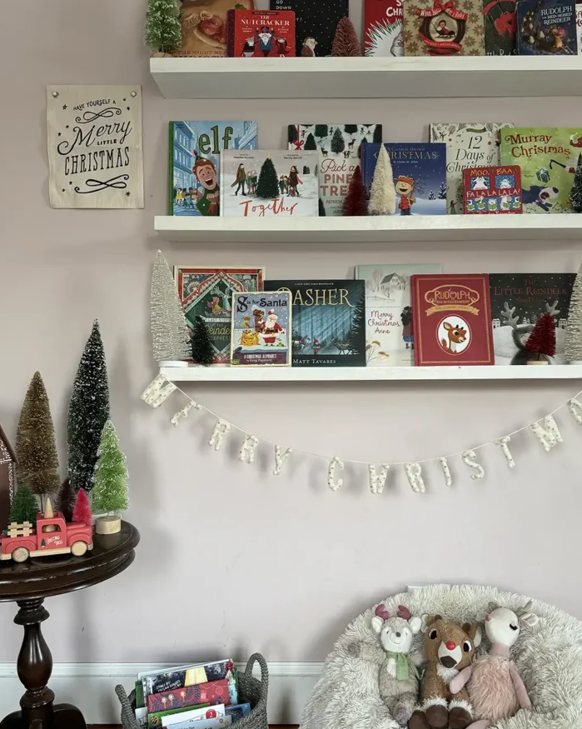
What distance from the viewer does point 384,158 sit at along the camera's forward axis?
1.57 meters

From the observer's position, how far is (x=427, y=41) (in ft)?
5.28

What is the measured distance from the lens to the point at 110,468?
1.48 metres

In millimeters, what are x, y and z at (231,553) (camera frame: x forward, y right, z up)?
(1749, -172, -543)

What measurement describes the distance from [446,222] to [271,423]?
28.0 inches

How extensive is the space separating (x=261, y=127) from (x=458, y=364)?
0.85 metres

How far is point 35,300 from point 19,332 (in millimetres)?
103

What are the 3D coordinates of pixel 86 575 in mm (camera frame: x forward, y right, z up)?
(1285, -432, -445)

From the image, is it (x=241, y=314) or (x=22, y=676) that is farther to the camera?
(x=241, y=314)

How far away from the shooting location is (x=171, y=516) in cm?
175

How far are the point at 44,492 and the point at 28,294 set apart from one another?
58 cm

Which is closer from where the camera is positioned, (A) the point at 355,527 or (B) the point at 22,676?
(B) the point at 22,676

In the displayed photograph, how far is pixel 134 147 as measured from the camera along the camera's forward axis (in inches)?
68.2

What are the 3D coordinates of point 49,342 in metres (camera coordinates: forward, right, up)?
(1.75, -0.69, 0.06)

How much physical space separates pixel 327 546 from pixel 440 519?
33cm

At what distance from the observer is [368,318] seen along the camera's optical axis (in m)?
1.69

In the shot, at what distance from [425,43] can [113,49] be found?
85 cm

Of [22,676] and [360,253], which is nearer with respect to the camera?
[22,676]

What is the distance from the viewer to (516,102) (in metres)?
1.73

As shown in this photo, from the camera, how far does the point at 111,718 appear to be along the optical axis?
5.73ft

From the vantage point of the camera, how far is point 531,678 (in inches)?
56.0
